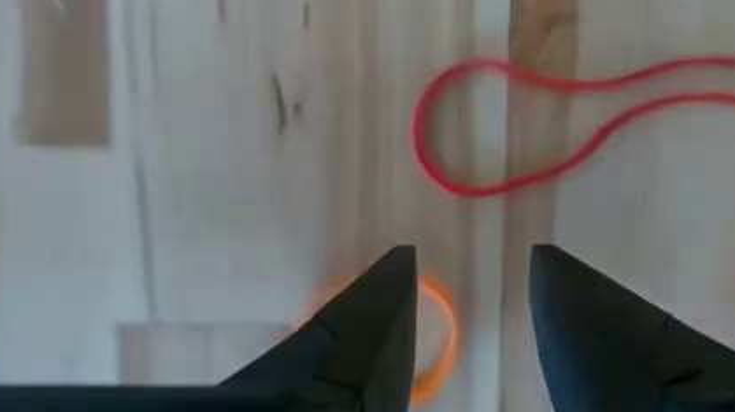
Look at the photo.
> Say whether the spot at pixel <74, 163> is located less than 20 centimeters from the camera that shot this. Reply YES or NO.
YES
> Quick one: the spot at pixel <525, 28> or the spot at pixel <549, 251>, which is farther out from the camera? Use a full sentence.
Of the spot at pixel <549, 251> and the spot at pixel <525, 28>, the one with the larger depth is the spot at pixel <525, 28>.
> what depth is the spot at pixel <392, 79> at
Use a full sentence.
From the look of it, the spot at pixel <392, 79> is 12.5 centimeters from the camera.
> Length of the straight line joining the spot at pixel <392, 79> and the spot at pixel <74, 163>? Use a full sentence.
The straight-line distance between the spot at pixel <392, 79> and the spot at pixel <74, 163> is 7.2 centimeters.
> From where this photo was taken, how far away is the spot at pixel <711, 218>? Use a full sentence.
The camera's distance to the spot at pixel <711, 218> comes out to 12.6 centimeters.
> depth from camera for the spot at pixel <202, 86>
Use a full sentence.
Measured from the camera, the spot at pixel <202, 86> is 12.8 centimeters away.
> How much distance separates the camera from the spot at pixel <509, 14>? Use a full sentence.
The spot at pixel <509, 14> has a depth from the camera of 12.2 centimeters.
